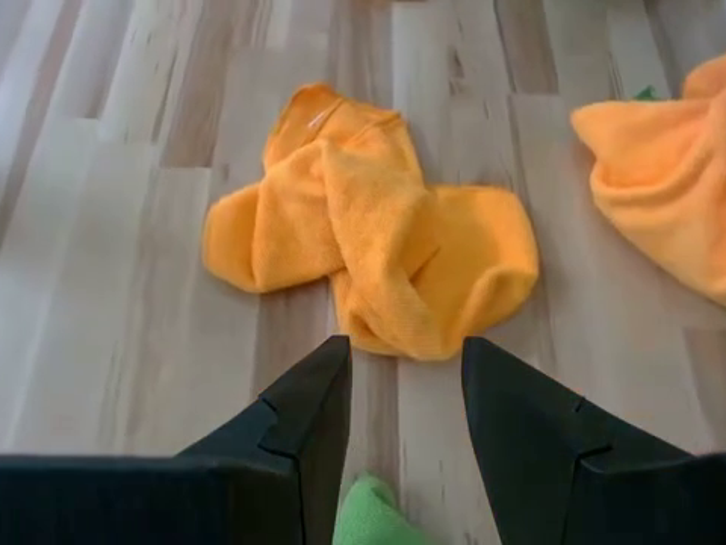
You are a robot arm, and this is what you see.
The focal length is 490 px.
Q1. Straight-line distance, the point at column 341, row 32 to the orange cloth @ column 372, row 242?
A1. Straight line: 22.9 centimeters.

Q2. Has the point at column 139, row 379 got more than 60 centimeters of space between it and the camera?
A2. no

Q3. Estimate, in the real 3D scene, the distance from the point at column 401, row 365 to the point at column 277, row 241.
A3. Close to 10.9 centimeters.

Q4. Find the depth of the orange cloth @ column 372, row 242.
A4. I'd say 27.6 centimeters.

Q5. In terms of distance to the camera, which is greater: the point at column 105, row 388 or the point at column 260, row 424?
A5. The point at column 105, row 388 is the farther one.

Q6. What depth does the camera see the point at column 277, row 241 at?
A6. Estimated at 30.9 centimeters.

